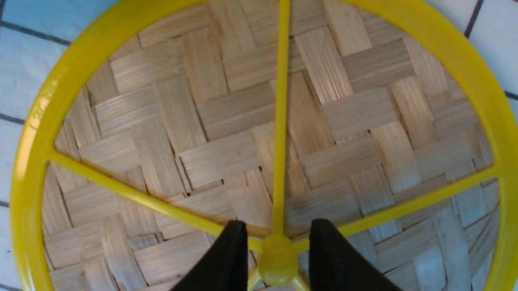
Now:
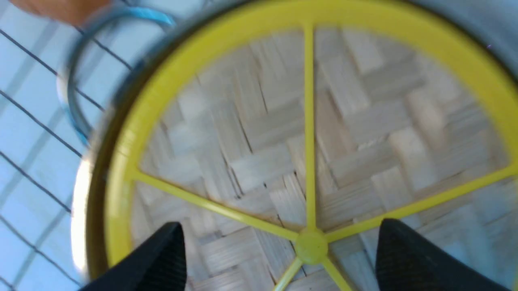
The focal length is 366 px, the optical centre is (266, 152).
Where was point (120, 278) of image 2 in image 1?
on the gripper
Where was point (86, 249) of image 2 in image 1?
out of view
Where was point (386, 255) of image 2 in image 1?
on the gripper
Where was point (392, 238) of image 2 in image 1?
on the gripper
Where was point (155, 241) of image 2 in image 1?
on the gripper
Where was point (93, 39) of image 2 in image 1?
out of view
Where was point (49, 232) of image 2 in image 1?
out of view
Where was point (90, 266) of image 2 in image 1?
out of view
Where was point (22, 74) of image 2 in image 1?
out of view
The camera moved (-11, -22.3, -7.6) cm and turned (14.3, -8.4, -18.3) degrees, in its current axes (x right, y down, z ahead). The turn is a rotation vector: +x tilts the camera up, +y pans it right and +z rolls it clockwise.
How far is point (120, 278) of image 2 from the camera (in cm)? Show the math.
Same point in image 1: it moves with the camera, so can't triangulate
Depth ~ 8.3 cm
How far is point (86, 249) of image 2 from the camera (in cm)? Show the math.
Same point in image 1: out of view, so can't triangulate
Depth ~ 21.3 cm
